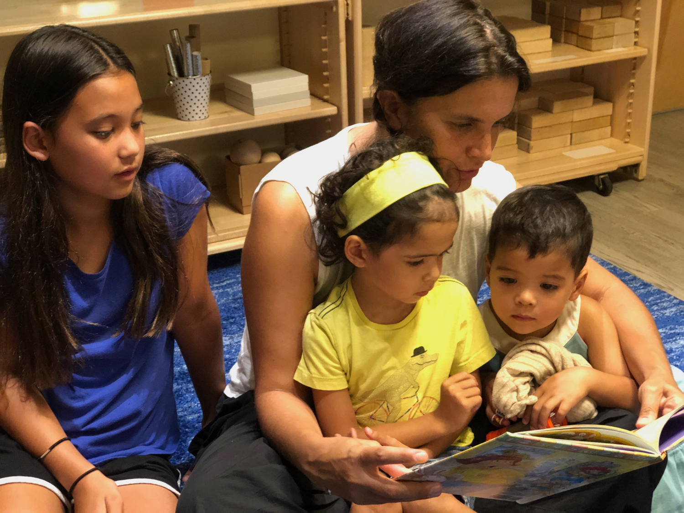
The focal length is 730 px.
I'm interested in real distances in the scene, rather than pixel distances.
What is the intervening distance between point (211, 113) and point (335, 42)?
460 mm

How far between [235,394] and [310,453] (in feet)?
0.98

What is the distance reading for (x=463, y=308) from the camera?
1129mm

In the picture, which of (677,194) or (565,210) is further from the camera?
(677,194)

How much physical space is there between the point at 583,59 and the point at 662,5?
1.16 metres

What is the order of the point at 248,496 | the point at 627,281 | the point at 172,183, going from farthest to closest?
the point at 627,281
the point at 172,183
the point at 248,496

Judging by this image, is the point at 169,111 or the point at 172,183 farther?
the point at 169,111

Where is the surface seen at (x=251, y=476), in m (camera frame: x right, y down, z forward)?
(-0.13, 0.31, 1.01)

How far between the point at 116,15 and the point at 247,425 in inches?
52.8

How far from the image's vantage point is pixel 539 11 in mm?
3008

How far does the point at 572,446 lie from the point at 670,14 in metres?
3.36

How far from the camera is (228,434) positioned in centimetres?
113

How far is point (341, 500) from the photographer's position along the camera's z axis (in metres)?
1.04

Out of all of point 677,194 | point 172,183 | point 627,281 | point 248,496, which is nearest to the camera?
point 248,496

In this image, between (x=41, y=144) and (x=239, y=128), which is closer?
(x=41, y=144)

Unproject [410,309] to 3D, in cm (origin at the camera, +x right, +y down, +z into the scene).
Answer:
(10, 8, 112)

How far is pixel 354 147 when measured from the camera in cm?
116

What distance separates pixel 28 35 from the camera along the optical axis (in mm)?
1041

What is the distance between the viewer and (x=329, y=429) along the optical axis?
1066 millimetres

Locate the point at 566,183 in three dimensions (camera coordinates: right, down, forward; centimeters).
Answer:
(96, -31, 311)

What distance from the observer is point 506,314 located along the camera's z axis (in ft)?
3.85

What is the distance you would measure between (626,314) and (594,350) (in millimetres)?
86

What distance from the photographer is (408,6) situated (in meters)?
1.13
